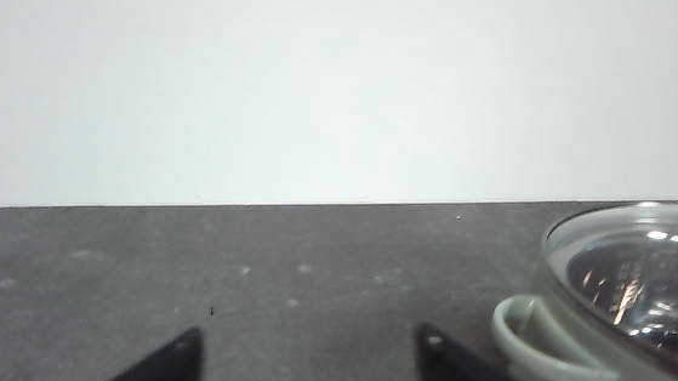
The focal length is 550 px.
If the camera swivels sideways, in which direction, right or left, does the lid located at 620,259 get centred before it is lost?
[1] left
[2] right
[2] right
If you stood behind the camera looking the way it points, which hand would be on the side of the pot located at 598,340: right or left?
[1] left
[2] right
[2] right
